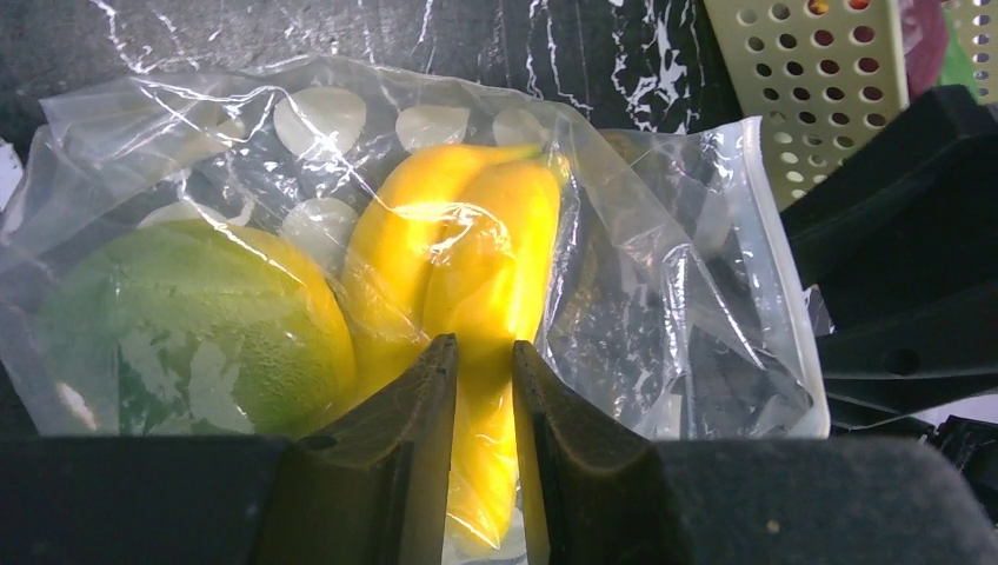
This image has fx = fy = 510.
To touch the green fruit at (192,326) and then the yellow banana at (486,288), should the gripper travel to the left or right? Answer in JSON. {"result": "right"}
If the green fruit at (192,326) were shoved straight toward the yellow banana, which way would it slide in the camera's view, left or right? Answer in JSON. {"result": "right"}
